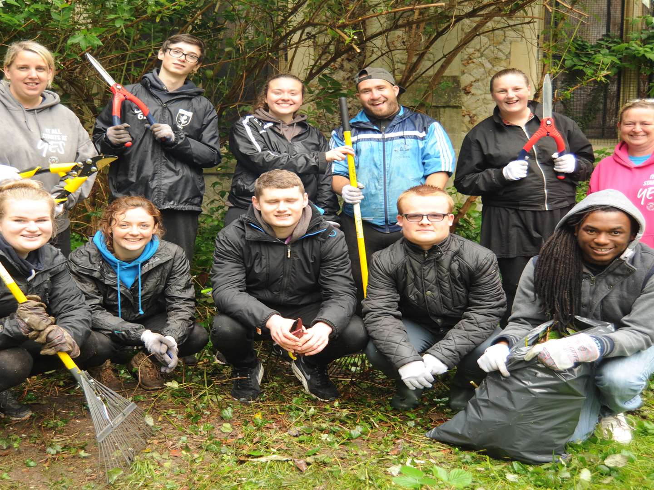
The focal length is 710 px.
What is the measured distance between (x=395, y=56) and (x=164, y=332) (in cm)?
378

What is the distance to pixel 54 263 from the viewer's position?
3.31 m

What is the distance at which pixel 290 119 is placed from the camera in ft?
14.1

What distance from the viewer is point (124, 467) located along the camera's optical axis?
2952mm

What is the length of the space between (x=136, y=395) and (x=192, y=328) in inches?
17.7

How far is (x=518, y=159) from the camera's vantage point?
162 inches

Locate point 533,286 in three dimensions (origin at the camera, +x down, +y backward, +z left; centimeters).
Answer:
(19, -333, -95)

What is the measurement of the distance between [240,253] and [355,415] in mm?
1011

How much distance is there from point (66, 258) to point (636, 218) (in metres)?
2.80

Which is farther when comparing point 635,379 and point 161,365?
point 161,365

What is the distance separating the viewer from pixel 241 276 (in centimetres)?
371

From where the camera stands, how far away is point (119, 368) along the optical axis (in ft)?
13.3

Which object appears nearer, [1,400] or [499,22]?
[1,400]

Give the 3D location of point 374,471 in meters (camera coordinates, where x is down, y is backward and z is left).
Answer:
(0.93, -2.95, -0.19)

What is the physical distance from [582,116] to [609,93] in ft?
1.27

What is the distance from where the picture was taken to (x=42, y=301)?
330 centimetres

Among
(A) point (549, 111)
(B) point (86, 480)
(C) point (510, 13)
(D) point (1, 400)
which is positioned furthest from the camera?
(C) point (510, 13)

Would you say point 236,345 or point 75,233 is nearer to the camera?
point 236,345

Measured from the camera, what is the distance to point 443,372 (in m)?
3.38

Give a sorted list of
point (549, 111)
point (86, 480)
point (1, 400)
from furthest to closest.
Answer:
point (549, 111) > point (1, 400) > point (86, 480)

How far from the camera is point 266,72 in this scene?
6249 millimetres

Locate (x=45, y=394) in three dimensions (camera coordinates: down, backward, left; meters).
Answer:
(0.79, -3.71, 1.49)

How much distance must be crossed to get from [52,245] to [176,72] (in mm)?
1227
